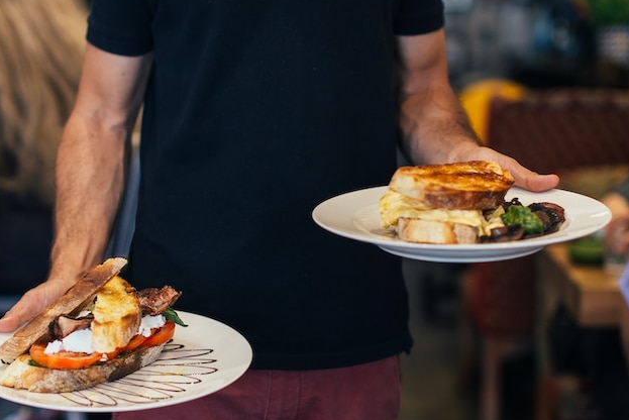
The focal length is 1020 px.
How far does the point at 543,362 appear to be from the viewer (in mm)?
3473

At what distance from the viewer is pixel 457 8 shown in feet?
30.4

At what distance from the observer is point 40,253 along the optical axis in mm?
2836

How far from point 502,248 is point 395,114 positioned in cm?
59

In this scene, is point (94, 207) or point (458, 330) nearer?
point (94, 207)

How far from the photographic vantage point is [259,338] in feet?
4.78

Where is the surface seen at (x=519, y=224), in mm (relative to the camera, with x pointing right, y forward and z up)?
(235, 1175, -17)

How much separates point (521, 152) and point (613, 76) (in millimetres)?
1591

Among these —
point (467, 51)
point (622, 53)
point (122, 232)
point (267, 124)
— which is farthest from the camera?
point (467, 51)

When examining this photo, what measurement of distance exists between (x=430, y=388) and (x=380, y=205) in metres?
3.17

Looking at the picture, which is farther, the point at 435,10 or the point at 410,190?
the point at 435,10

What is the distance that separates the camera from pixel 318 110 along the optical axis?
1429mm

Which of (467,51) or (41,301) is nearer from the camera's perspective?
(41,301)

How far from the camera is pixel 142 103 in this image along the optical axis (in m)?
1.60

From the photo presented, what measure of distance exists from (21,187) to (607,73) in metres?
3.12

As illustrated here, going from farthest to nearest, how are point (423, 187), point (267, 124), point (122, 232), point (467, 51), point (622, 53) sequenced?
point (467, 51) → point (622, 53) → point (122, 232) → point (267, 124) → point (423, 187)

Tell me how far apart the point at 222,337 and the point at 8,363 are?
255 millimetres

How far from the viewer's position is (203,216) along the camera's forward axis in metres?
1.44

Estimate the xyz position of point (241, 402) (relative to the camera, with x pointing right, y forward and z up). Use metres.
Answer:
(-0.10, 1.45, -0.27)

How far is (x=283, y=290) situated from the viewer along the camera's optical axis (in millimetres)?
1450

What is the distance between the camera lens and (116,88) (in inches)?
60.5

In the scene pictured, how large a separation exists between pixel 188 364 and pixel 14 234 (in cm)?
179

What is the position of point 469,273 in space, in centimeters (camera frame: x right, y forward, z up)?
(66, 434, -27)
